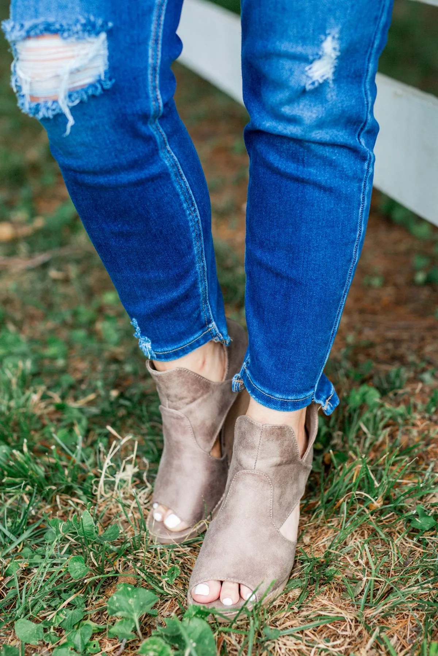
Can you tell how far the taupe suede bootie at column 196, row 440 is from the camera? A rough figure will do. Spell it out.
Ninety-four centimetres.
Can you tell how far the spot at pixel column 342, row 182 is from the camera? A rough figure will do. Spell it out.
Seventy-seven centimetres.
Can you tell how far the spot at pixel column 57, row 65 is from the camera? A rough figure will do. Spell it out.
Seventy-five centimetres.
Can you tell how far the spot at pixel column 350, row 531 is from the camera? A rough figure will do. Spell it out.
Eighty-nine centimetres.
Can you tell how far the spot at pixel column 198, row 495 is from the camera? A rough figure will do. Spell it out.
Ninety-four centimetres.
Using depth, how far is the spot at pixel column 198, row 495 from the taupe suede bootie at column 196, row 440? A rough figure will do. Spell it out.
Six centimetres.
